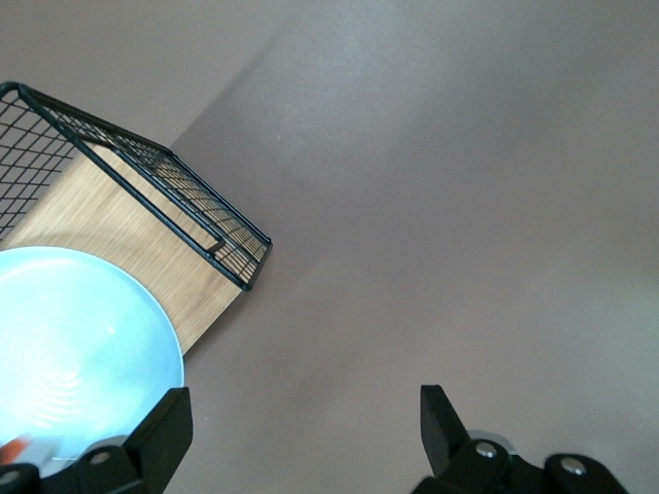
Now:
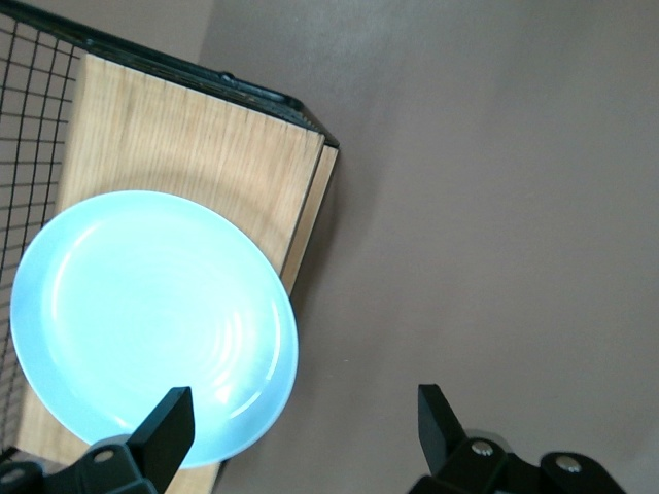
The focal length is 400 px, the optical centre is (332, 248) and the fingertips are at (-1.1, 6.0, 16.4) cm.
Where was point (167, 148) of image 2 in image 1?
[135, 228]
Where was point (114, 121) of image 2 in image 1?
[101, 190]
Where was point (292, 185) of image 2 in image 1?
[222, 295]
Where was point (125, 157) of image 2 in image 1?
[96, 220]
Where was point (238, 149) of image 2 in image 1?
[191, 254]
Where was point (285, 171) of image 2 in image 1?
[219, 285]
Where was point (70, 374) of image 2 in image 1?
out of view
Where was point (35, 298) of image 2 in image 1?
out of view
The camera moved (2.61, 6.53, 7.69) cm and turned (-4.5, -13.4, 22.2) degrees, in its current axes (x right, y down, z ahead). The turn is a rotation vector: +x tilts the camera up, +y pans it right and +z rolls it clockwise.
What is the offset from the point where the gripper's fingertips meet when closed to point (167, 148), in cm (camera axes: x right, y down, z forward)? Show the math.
In image 1: (135, 228)
Lens distortion: small
Without the rotation = (135, 228) rotated by (4.5, 13.4, -22.2) degrees = (240, 253)
Parallax in y = 253 − 148 = 105 px
Pixels from centre = 253 − 248 = 5 px
Depth = (focal length × move down − pixels from centre × move ahead) ÷ parallax = (400 × 6.53 − 5 × 7.69) ÷ 105 = (2612 − 38.45) ÷ 105 = 2573.55 ÷ 105 = 24.5 cm
Right of the camera = (x − centre x) × depth ÷ focal length = (167 − 332) × 24.5 ÷ 400 = -10.1 cm
Down from the camera = (y − centre y) × depth ÷ focal length = (148 − 248) × 24.5 ÷ 400 = -6.1 cm
From the fingertips = (right, down, depth) − fingertips = (-10.1, -6.1, 24.5) − (-1.1, 6.0, 16.4) = (-9.0, -12.1, 8.1) cm
If I closed now, would that point be between the fingertips? no
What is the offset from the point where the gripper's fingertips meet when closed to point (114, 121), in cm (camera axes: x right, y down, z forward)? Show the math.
In image 1: (101, 190)
Lens distortion: small
Without the rotation = (101, 190) rotated by (4.5, 13.4, -22.2) degrees = (200, 232)
Parallax in y = 232 − 121 = 111 px
Pixels from centre = 232 − 248 = -16 px
Depth = (focal length × move down − pixels from centre × move ahead) ÷ parallax = (400 × 6.53 − (-16) × 7.69) ÷ 111 = (2612 − (-123.04)) ÷ 111 = 2735.04 ÷ 111 = 24.6 cm
Right of the camera = (x − centre x) × depth ÷ focal length = (114 − 332) × 24.6 ÷ 400 = -13.4 cm
Down from the camera = (y − centre y) × depth ÷ focal length = (121 − 248) × 24.6 ÷ 400 = -7.8 cm
From the fingertips = (right, down, depth) − fingertips = (-13.4, -7.8, 24.6) − (-1.1, 6.0, 16.4) = (-12.3, -13.8, 8.2) cm
If I closed now, would that point be between the fingertips? no
